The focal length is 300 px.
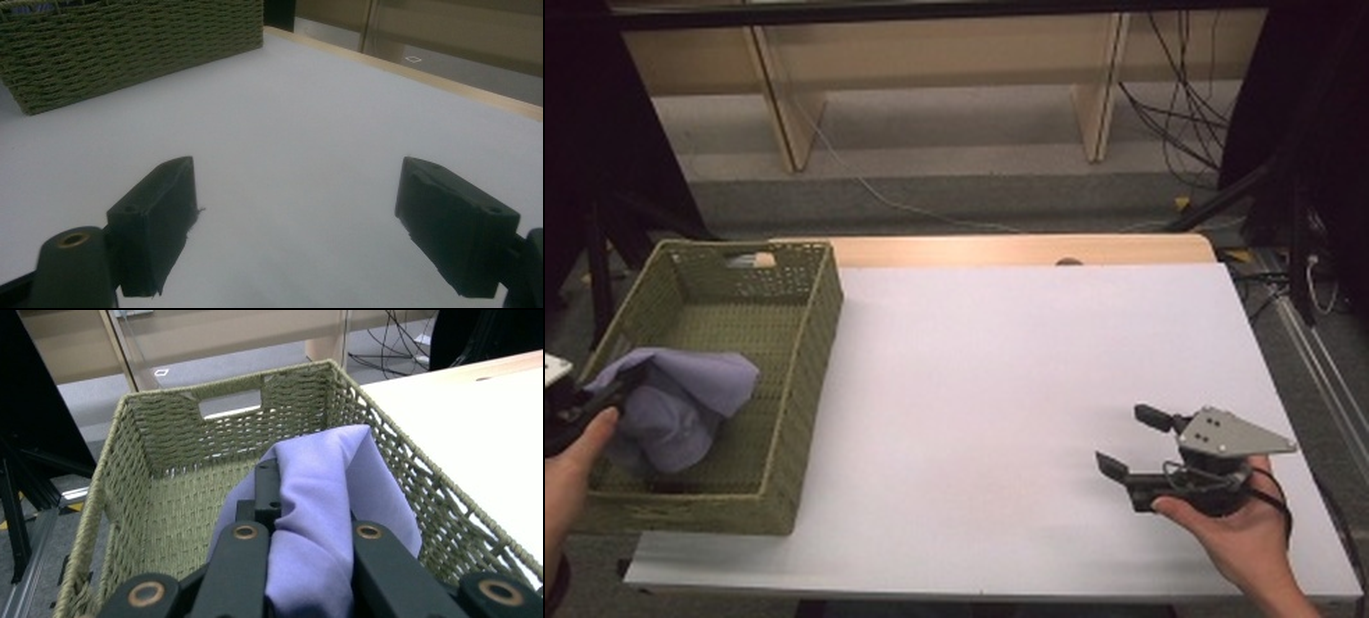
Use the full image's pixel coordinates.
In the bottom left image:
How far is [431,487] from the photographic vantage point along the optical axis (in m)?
0.226

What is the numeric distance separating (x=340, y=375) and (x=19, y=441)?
1262 mm

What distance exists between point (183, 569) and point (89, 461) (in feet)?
3.901

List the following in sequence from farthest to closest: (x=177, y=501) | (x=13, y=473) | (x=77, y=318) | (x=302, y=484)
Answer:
(x=77, y=318) > (x=13, y=473) > (x=177, y=501) > (x=302, y=484)

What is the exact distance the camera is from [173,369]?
7.581 feet

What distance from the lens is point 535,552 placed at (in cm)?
29.7

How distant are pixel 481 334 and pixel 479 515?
5.110 ft

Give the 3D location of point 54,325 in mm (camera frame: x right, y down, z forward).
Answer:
(-976, -622, 1320)

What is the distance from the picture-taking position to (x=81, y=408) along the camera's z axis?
6.440 feet

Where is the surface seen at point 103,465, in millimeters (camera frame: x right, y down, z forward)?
(-145, 1, 255)

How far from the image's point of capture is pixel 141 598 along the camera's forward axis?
0.056 metres

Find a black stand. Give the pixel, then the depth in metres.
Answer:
(15, 498), 1.074 metres

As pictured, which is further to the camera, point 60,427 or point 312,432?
point 60,427

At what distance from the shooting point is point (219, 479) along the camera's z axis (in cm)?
39.1

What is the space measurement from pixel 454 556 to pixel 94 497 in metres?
0.267

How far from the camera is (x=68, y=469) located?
1.212 metres

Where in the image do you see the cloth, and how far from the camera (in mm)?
(323,511), 76 mm

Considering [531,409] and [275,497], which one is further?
[531,409]

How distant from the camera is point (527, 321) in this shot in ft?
4.141
